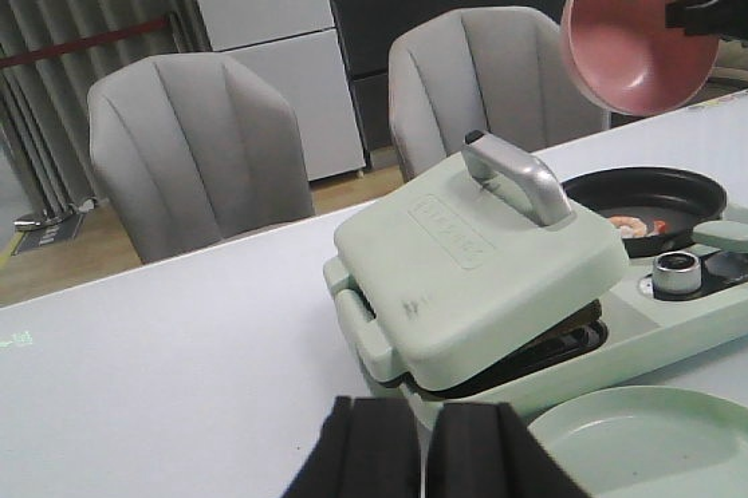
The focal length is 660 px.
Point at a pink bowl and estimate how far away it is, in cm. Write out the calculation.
Location: (638, 67)
Opposite edges: (563, 58), (715, 58)
Apparent size = 715 − 563 = 152 px
True size ≈ 11.3 cm
Depth = focal length × true size ÷ apparent size = 660 × 11.3 ÷ 152 = 49.1 cm
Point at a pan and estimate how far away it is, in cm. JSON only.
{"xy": [672, 200], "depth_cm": 63.2}
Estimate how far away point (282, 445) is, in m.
0.506
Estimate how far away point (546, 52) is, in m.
1.388
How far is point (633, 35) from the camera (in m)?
0.535
